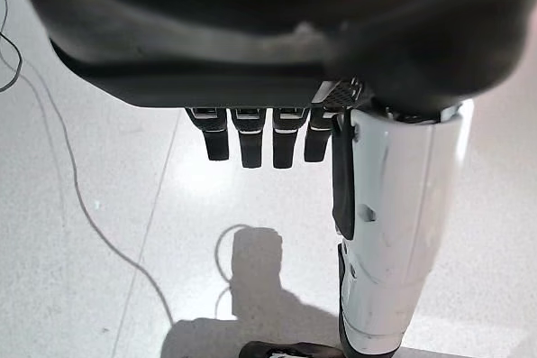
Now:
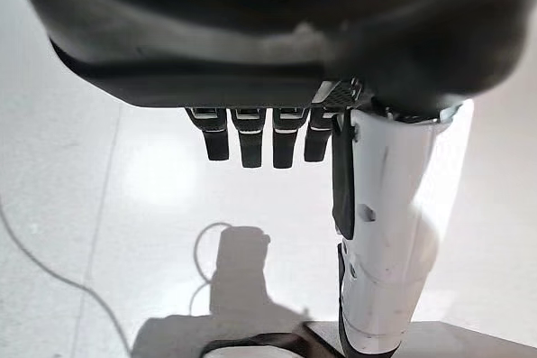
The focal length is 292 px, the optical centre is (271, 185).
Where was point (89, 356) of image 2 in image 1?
[134, 335]
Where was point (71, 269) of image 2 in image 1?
[126, 247]
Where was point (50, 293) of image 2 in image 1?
[104, 268]
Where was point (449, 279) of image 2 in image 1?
[513, 314]
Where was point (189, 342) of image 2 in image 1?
[229, 336]
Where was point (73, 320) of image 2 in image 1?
[123, 297]
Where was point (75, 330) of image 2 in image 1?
[124, 307]
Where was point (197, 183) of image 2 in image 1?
[250, 179]
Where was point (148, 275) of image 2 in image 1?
[195, 263]
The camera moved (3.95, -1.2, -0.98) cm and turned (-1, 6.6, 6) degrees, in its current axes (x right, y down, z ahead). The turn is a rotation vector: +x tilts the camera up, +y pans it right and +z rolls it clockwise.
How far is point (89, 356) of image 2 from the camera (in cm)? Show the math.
Match in image 1: (134, 335)
Lens distortion: small
Corrected for the turn = (134, 335) rotated by (1, -6.6, -6) degrees = (110, 353)
Shift in x = 110 − 89 = 21 px
Pixels from centre = 110 − 271 = -161 px
Depth = (focal length × move right − pixels from centre × move ahead) ÷ shift = (292 × 3.95 − (-161) × (-0.98)) ÷ 21 = (1153.4 − 157.78) ÷ 21 = 995.62 ÷ 21 = 47.4 cm
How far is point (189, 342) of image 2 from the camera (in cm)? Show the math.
Match in image 1: (229, 336)
Lens distortion: small
Corrected for the turn = (229, 336) rotated by (1, -6.6, -6) degrees = (211, 338)
Shift in x = 211 − 189 = 22 px
Pixels from centre = 211 − 271 = -60 px
Depth = (focal length × move right − pixels from centre × move ahead) ÷ shift = (292 × 3.95 − (-60) × (-0.98)) ÷ 22 = (1153.4 − 58.8) ÷ 22 = 1094.6 ÷ 22 = 49.8 cm
